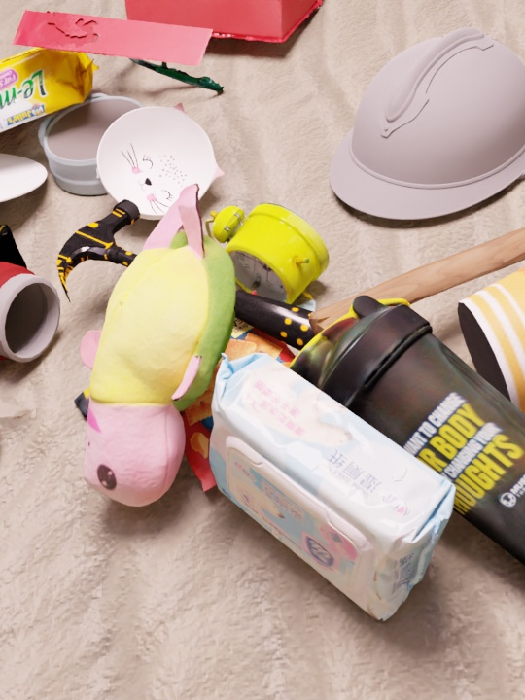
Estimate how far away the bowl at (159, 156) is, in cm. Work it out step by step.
Edge pixels: (103, 186), (207, 134)
Real size parallel to the image plane ≈ 11.6 cm
Size in pixels = √((207 − 103)² + (186 − 134)²) = 116 px
Focal length ≈ 890 px
Depth = focal length × real size ÷ size in pixels = 890 × 11.6 ÷ 116 = 89.0 cm
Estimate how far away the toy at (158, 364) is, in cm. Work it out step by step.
Edge pixels: (197, 190), (86, 480)
Real size parallel to the image plane ≈ 22.7 cm
Size in pixels = √((197 − 86)² + (480 − 190)²) = 311 px
Depth = focal length × real size ÷ size in pixels = 890 × 22.7 ÷ 311 = 65.0 cm
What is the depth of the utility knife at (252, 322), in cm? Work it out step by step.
Edge pixels: (82, 418), (268, 297)
Real size parallel to the image plane ≈ 18.9 cm
Size in pixels = √((268 − 82)² + (418 − 297)²) = 222 px
Depth = focal length × real size ÷ size in pixels = 890 × 18.9 ÷ 222 = 75.8 cm
